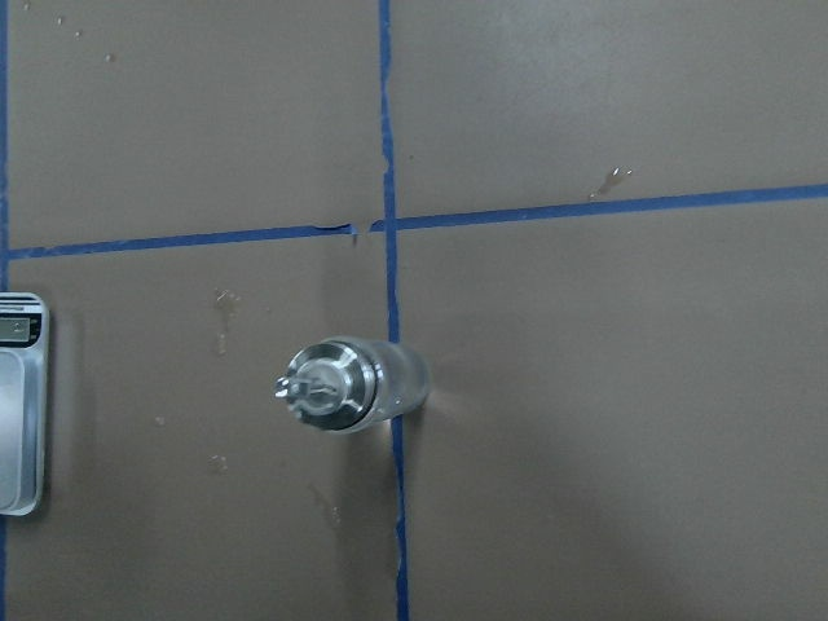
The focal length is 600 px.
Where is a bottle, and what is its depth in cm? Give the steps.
Pixel: (349, 384)
Edges: (334, 337), (367, 426)
Apparent span = √((367 - 334)² + (426 - 337)²) = 95 px
Actual span ≈ 5.7 cm
Distance from the camera = focal length · actual span / apparent span = 600 · 5.7 / 95 = 36.0 cm
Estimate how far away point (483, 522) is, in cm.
48.5
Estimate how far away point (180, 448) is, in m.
0.54
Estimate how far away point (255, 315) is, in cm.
53.4
